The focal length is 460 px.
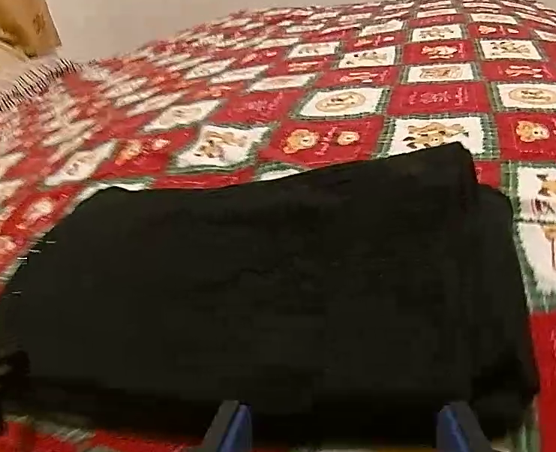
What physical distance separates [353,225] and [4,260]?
0.33m

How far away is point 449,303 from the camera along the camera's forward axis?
6.11 inches

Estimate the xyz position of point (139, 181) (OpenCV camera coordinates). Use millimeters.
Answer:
(-130, -44, 424)

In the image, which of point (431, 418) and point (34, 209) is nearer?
point (431, 418)

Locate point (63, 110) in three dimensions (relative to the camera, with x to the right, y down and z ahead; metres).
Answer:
(-0.453, -0.251, 0.882)

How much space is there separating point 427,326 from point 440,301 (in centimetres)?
1.2

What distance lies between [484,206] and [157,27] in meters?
2.52

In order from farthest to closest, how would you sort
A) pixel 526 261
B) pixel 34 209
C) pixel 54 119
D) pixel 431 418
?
pixel 54 119, pixel 34 209, pixel 526 261, pixel 431 418

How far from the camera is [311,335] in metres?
0.17

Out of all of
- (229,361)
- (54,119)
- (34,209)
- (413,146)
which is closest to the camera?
(229,361)

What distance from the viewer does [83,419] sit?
19.3 centimetres

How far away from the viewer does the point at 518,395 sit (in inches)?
5.28

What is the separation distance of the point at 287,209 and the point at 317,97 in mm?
286

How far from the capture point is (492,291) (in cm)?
15.7

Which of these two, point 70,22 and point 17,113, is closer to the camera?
point 17,113

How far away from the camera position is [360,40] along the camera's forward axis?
698mm

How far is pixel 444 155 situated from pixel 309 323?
0.340 feet

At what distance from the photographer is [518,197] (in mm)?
253

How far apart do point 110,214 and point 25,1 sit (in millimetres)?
2221

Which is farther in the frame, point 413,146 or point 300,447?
point 413,146

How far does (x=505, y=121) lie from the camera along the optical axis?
351mm

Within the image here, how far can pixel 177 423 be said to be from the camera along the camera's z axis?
6.72 inches

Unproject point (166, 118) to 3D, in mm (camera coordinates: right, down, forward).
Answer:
(-140, -136, 558)
